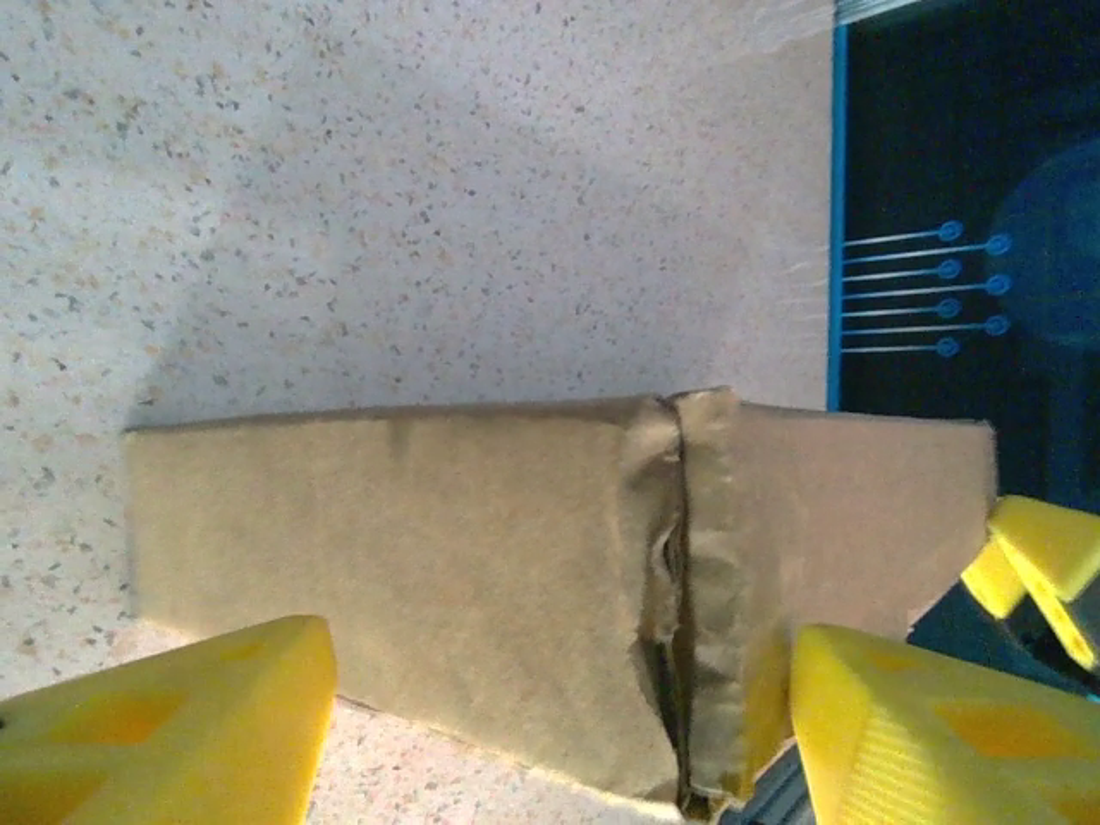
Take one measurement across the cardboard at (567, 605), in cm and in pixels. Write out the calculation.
Actual size ≈ 4.9 cm
Edge pixels: (556, 405), (578, 780)
Size in pixels = √((578 − 556)² + (780 − 405)²) = 376 px
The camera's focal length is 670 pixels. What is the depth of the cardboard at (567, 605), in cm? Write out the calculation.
Distance from the camera = focal length × actual size ÷ size in pixels = 670 × 4.9 ÷ 376 = 8.7 cm
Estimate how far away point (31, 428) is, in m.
0.157
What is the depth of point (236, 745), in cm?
6.8
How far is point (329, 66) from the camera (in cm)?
21.6
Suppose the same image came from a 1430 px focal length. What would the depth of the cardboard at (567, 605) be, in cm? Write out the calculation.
Distance from the camera = focal length × actual size ÷ size in pixels = 1430 × 4.9 ÷ 376 = 18.6 cm
